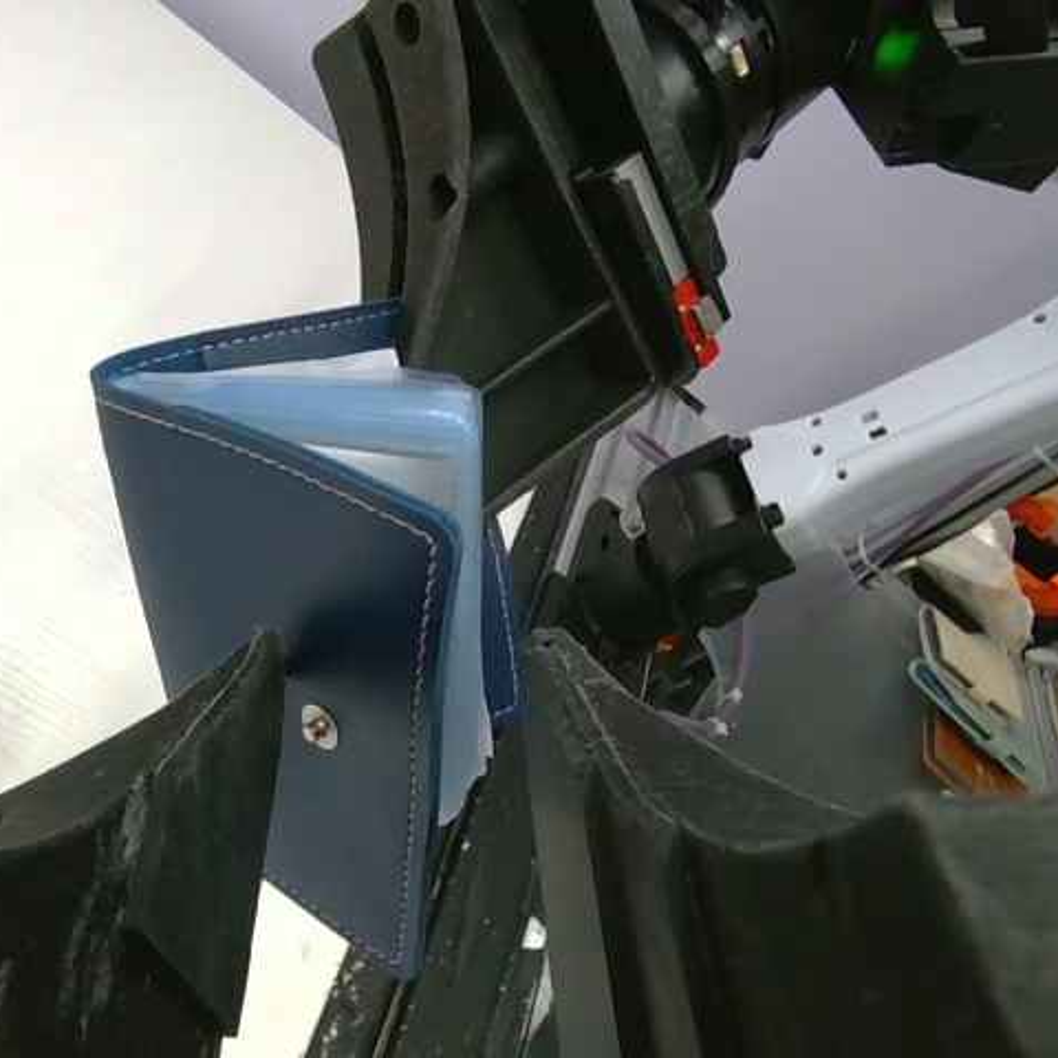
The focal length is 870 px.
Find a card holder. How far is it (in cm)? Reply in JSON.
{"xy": [298, 483], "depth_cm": 13.0}
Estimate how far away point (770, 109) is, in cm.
21.7
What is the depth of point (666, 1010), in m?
0.062
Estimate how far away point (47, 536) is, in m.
0.398
